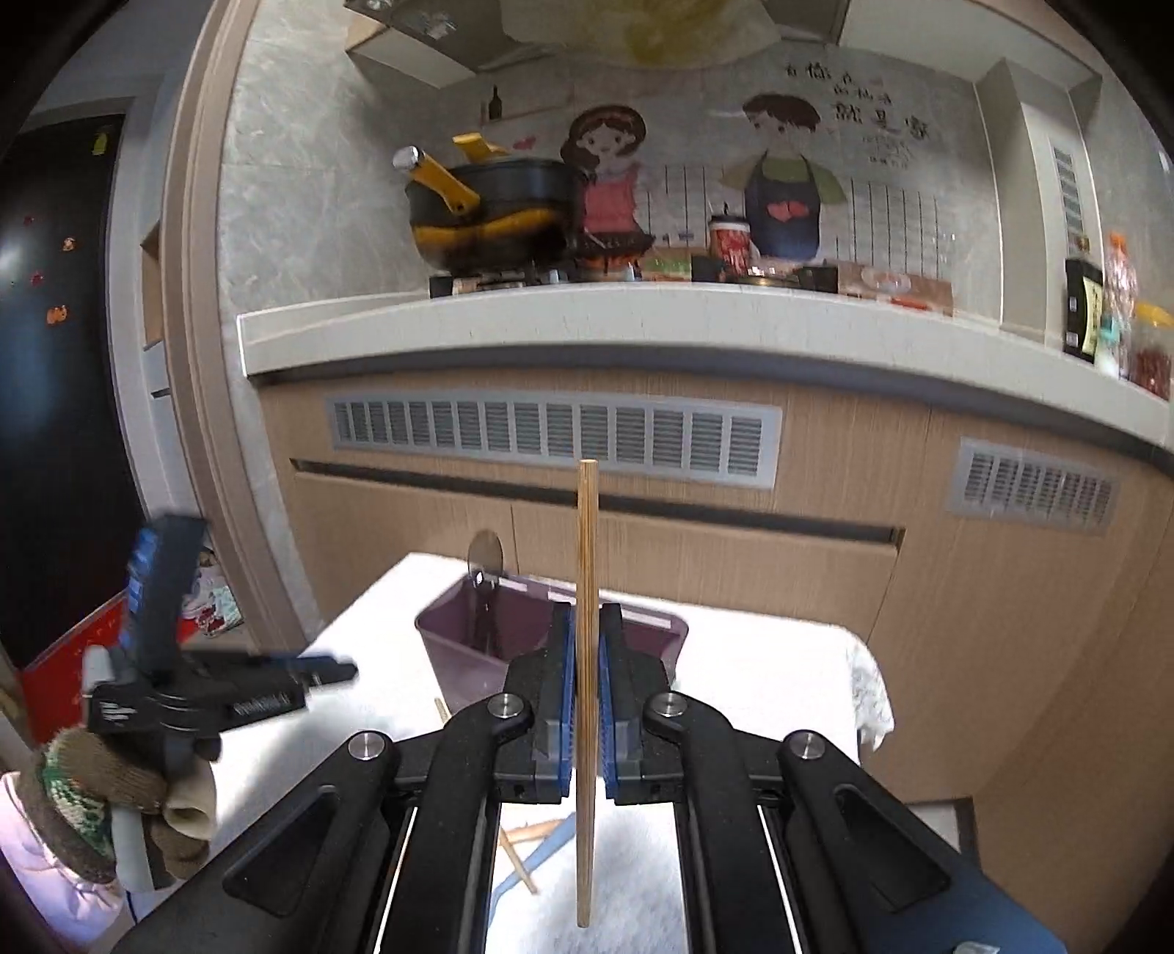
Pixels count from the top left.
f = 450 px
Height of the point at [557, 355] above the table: 264 mm
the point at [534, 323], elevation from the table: 299 mm
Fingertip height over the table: 230 mm
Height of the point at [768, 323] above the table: 305 mm
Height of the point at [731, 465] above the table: 165 mm
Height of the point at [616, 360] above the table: 261 mm
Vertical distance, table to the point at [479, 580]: 110 mm
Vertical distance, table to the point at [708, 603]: 0 mm
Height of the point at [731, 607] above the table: 0 mm
